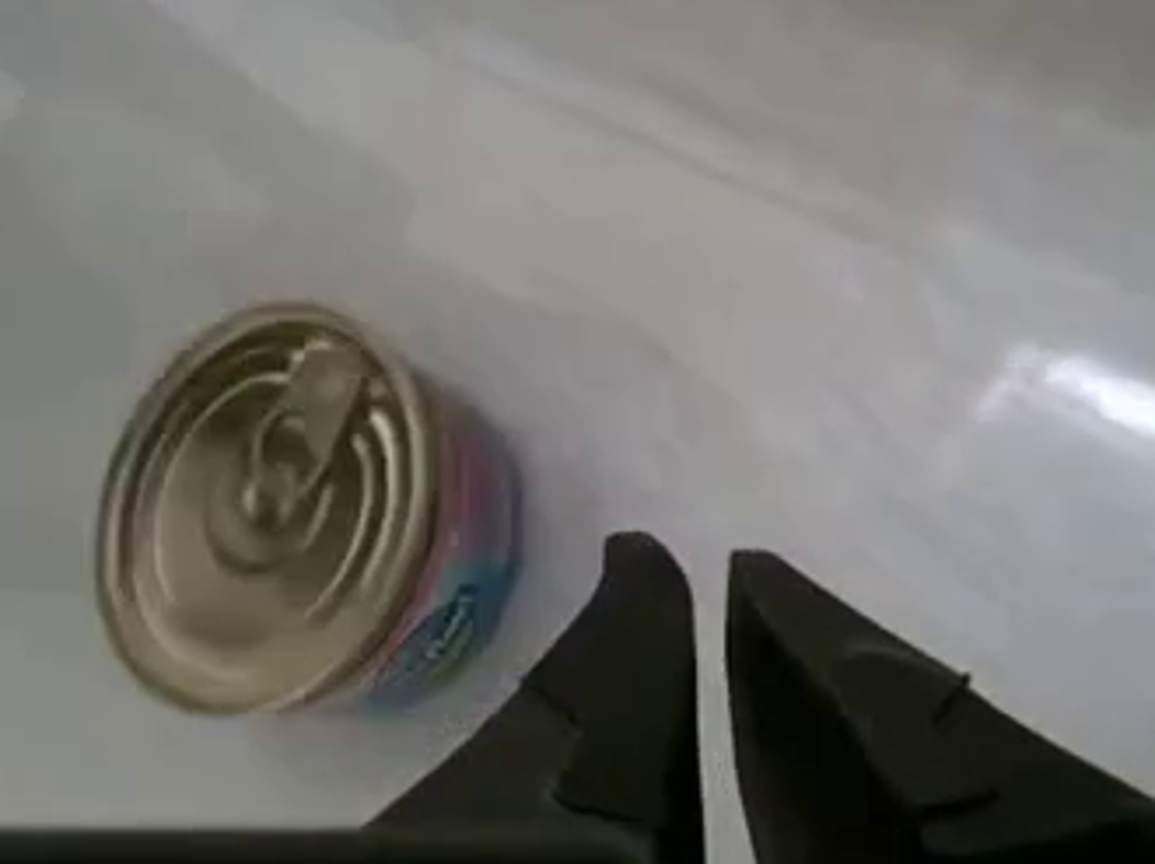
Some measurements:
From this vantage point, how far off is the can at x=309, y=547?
I'd estimate 0.220 meters.
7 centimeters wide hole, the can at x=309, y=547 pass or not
No.
